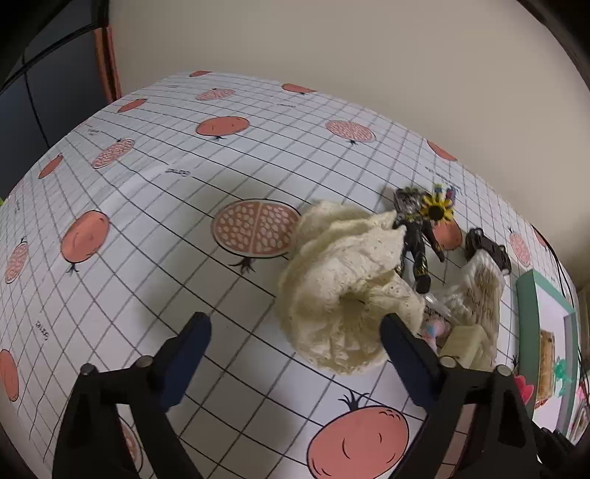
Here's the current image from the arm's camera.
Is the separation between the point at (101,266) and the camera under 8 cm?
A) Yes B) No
B
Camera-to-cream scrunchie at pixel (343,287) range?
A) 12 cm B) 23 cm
A
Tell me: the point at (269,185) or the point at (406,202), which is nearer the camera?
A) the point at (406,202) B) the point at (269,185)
A
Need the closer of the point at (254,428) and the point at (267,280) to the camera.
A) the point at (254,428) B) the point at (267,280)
A
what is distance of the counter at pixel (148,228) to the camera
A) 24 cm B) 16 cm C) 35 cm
B
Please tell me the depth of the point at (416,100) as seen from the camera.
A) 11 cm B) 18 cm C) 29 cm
C
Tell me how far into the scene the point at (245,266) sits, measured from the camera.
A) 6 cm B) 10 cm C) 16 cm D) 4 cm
C
